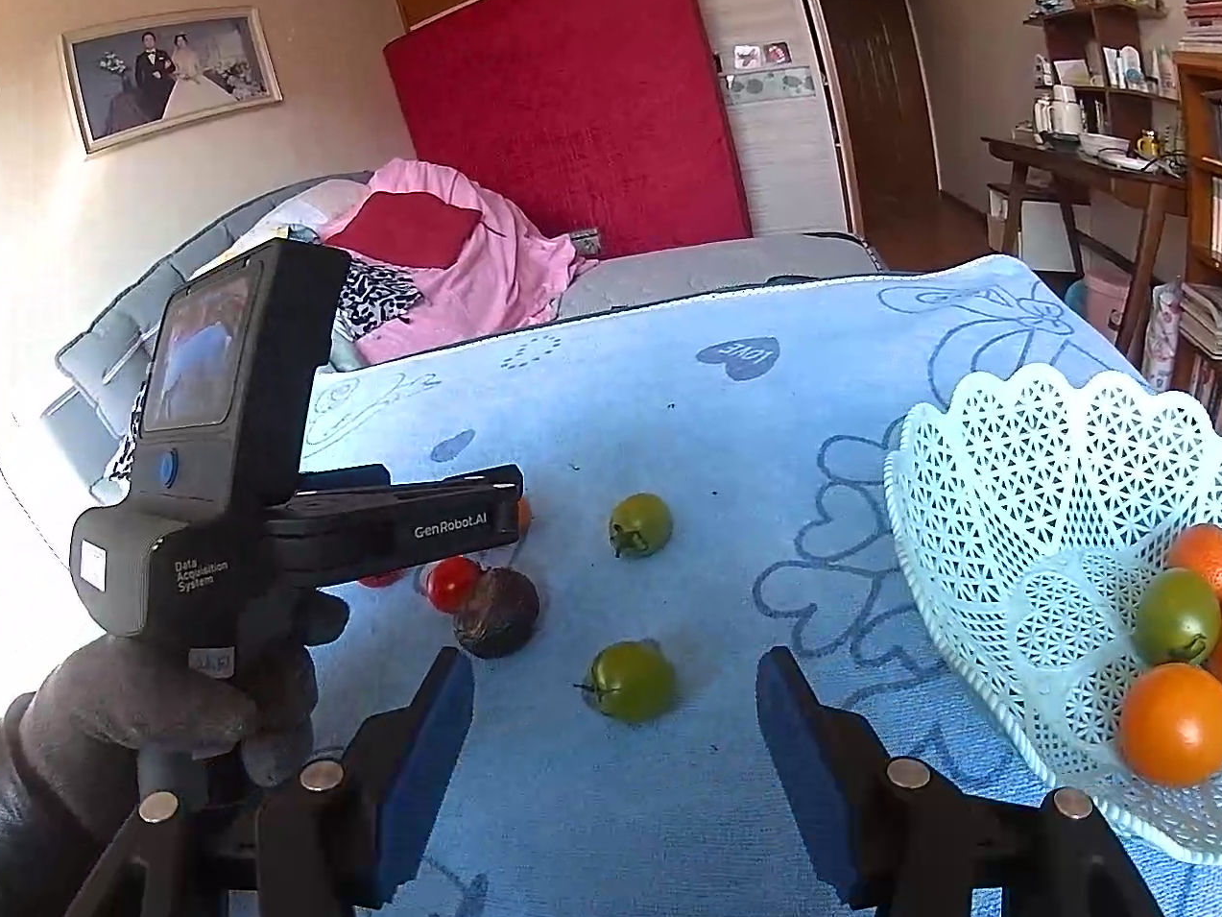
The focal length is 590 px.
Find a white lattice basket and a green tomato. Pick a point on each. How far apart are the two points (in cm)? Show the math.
White lattice basket: pixel (1040, 499), depth ~ 19.9 cm
Green tomato: pixel (640, 520), depth ~ 26.0 cm
Offset in the image plane ~ 16.6 cm
Depth offset = 26.0 - 19.9 = 6.1 cm
Distance = sqrt(offset in the image plane**2 + depth offset**2) = sqrt(16.6**2 + 6.1**2) = 17.7 cm
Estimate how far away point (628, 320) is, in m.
0.544
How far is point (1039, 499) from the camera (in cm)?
19.9
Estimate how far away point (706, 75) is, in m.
2.299
